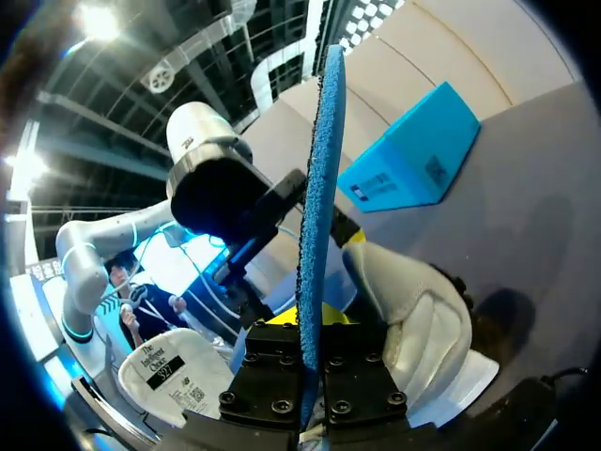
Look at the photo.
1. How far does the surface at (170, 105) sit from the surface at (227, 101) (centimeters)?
About 175 cm.
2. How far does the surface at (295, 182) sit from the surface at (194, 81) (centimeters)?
About 549 cm.
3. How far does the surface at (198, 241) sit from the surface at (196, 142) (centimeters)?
About 173 cm.
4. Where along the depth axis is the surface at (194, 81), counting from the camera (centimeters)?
About 311 cm.
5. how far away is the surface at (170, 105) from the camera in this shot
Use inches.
About 126 in.
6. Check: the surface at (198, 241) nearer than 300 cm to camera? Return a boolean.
True
